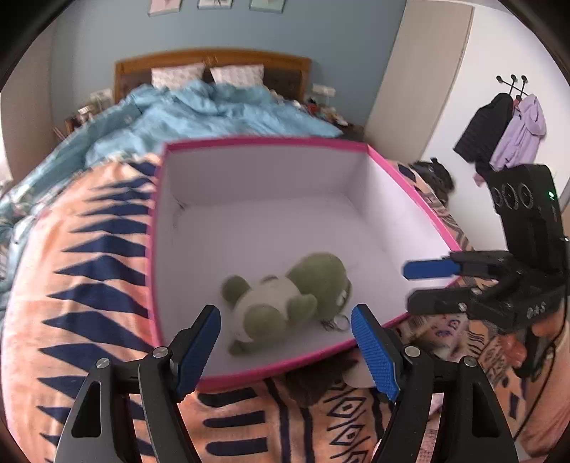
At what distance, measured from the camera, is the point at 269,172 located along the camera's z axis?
11.23 inches

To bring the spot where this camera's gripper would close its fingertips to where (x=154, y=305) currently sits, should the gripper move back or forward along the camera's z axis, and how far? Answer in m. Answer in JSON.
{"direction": "back", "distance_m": 0.026}

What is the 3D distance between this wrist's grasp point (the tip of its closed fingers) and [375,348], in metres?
0.063

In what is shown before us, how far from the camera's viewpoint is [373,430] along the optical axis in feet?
0.503

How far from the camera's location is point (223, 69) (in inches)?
50.15

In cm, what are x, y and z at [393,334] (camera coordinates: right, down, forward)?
(4.7, 3.7, 8.4)

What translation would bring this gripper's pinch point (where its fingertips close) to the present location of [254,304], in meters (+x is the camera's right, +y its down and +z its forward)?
(-0.024, 0.006, 0.034)

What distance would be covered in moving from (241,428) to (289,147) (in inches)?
12.43

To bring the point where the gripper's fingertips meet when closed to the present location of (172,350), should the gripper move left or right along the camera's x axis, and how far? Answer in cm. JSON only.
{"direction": "left", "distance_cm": 4.3}

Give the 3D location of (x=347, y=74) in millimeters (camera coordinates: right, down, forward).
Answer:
(623, -1783, 1622)

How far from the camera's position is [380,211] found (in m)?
0.318

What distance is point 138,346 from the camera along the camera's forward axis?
0.163m

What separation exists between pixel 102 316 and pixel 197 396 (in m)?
0.135

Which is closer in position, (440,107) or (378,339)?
(378,339)

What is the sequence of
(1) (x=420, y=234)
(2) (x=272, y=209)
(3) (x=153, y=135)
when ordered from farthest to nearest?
1. (3) (x=153, y=135)
2. (2) (x=272, y=209)
3. (1) (x=420, y=234)

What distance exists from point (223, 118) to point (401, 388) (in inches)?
44.35

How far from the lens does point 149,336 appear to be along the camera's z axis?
0.174m

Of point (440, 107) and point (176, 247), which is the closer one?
point (176, 247)

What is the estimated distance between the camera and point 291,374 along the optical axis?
0.180m

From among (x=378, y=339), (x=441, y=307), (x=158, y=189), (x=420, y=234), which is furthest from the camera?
(x=420, y=234)

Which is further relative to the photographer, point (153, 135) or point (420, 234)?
point (153, 135)

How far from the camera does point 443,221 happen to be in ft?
1.431

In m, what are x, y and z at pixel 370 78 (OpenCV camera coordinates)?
(0.895, -1.830, 1.664)

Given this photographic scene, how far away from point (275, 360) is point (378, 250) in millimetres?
220

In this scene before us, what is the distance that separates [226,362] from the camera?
179 millimetres

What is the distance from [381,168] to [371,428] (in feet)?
1.124

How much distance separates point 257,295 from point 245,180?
173 mm
